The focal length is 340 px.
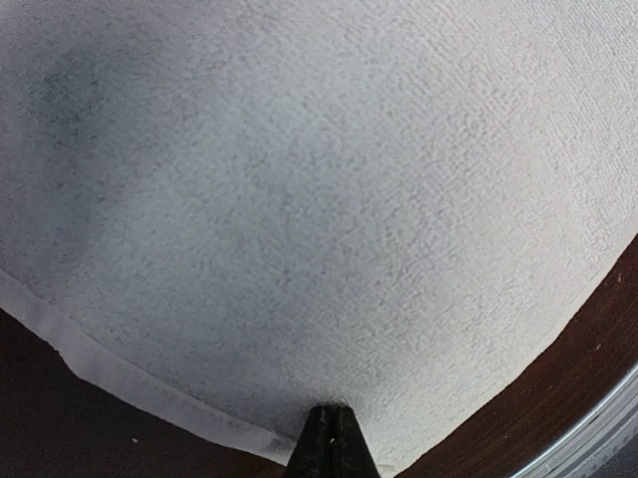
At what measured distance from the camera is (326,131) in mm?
65

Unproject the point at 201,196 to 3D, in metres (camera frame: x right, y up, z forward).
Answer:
(-0.026, 0.011, 0.066)

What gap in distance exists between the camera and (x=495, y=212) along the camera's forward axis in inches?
3.04

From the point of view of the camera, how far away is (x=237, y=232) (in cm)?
7.0

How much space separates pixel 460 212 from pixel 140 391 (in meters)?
0.10

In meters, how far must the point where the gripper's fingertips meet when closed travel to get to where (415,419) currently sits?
0.03

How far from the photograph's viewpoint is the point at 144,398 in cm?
8.5

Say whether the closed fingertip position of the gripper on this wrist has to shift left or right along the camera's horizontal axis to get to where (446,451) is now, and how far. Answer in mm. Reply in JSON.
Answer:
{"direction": "right", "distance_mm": 47}

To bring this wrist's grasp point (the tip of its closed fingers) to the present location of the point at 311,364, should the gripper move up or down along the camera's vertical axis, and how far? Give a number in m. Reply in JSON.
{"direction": "up", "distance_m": 0.022}

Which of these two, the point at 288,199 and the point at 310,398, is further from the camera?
the point at 310,398

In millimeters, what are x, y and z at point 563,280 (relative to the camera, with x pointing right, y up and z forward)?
(76, -10, 90)

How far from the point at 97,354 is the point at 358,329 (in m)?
0.07

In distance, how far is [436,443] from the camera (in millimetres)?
110

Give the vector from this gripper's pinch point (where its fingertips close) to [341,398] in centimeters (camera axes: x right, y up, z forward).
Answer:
(0.3, 0.8, 0.0)

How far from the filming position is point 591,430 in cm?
14.3

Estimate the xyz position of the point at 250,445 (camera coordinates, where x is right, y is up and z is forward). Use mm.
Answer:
(-26, -66, 97)

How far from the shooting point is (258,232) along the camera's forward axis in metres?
0.07

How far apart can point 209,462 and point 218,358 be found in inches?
2.04

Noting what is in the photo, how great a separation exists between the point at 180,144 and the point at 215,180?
0.01 meters

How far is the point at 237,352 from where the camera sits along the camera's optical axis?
0.08 m

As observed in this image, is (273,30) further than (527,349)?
No

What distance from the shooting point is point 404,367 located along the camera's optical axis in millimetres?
92

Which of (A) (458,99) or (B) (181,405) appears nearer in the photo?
(A) (458,99)

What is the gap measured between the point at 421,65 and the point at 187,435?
0.12 meters

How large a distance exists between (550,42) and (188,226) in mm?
101
